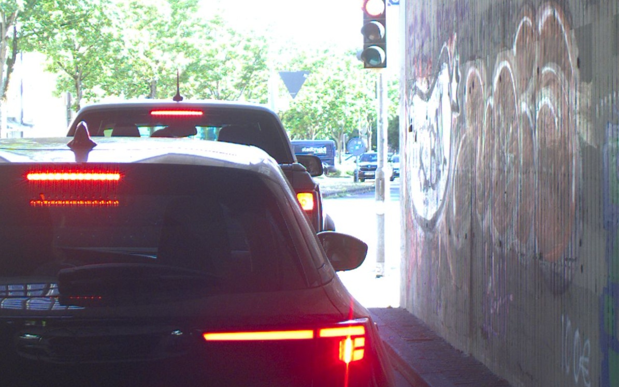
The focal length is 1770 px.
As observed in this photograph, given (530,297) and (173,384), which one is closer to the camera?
(173,384)

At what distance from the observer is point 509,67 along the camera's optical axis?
36.4 ft

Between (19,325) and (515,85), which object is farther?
(515,85)

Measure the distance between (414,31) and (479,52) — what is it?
11.4 ft

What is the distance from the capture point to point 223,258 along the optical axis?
458cm

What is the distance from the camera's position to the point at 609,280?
8.37 metres

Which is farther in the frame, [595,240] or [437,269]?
[437,269]

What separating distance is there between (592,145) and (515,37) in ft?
7.49

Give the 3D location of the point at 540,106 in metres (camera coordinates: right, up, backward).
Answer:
(1.30, 0.49, -10.08)

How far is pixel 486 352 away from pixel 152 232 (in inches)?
290

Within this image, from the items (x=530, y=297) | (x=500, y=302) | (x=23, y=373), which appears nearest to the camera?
(x=23, y=373)

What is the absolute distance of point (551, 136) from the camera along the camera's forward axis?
9785mm

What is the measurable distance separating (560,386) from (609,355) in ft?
3.86

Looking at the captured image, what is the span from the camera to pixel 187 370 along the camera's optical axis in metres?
4.30

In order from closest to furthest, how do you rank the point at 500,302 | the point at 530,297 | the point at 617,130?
the point at 617,130 → the point at 530,297 → the point at 500,302

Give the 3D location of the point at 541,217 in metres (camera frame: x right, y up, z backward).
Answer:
(1.31, -0.13, -10.08)

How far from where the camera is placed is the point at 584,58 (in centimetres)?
886

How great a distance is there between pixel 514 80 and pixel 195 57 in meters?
67.5

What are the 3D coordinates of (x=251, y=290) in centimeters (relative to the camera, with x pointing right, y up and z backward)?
(-15, -24, -450)

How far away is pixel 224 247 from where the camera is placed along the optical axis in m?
4.55

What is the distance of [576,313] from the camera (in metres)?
9.14

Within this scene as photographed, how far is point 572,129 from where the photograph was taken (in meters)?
9.27

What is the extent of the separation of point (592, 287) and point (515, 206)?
7.25ft
